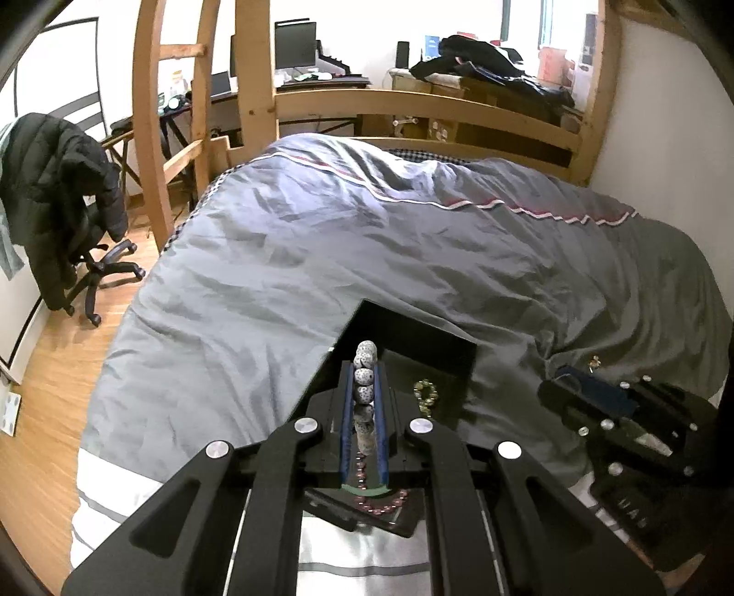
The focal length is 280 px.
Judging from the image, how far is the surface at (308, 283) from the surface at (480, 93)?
roughly 32.6 inches
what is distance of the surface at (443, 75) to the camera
roughly 27.2 inches
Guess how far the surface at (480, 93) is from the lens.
roughly 25.3 inches
